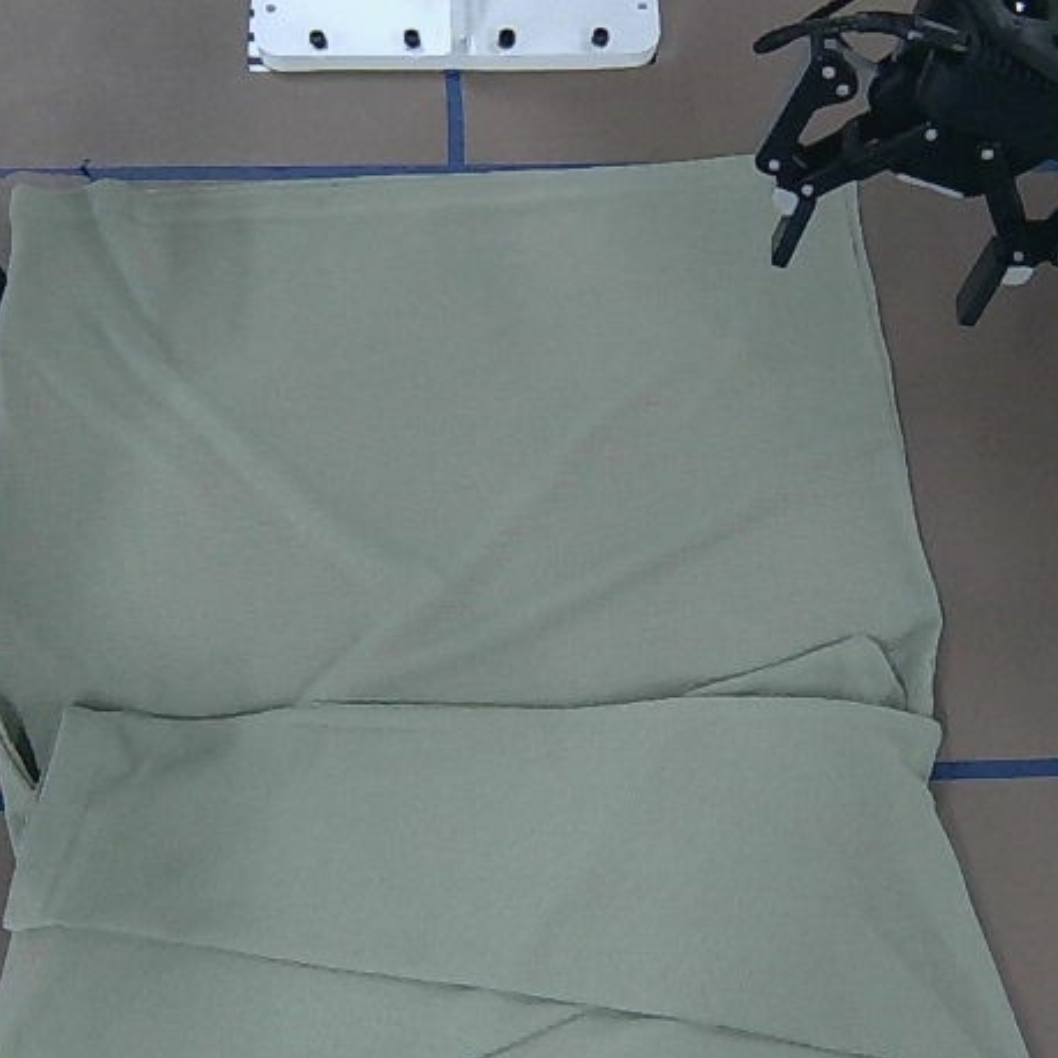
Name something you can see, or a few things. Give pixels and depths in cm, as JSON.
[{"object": "olive green long-sleeve shirt", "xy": [488, 902], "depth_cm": 80.0}]
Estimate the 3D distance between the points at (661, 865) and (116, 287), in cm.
47.0
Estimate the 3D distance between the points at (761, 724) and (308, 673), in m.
0.24
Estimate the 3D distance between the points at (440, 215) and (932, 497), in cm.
34.2
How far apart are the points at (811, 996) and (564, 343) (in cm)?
40.0
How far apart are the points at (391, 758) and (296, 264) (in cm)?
32.2
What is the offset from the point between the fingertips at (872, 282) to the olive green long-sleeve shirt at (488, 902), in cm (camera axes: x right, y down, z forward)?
-18.0, 29.9, 6.6
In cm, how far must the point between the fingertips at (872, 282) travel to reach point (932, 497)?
21.3
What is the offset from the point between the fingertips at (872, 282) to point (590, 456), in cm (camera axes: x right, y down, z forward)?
-12.8, 6.6, 17.7
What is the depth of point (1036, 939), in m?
0.81
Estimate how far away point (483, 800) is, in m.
0.82
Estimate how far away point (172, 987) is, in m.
0.78
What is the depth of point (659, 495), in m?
0.91
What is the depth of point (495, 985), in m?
0.78
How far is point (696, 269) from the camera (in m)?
0.97
